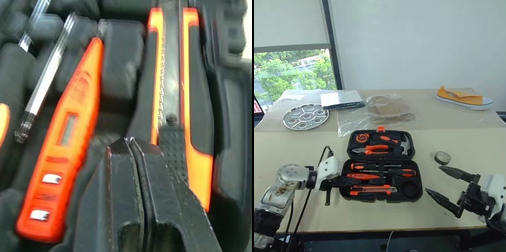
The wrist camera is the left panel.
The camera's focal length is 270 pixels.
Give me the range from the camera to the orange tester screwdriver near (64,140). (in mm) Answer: 112
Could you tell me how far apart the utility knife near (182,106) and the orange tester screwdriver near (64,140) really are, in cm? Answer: 5.4
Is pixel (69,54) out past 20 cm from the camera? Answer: No
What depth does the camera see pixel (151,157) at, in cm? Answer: 8.0
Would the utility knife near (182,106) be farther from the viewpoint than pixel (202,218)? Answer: Yes
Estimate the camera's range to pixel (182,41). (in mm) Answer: 143
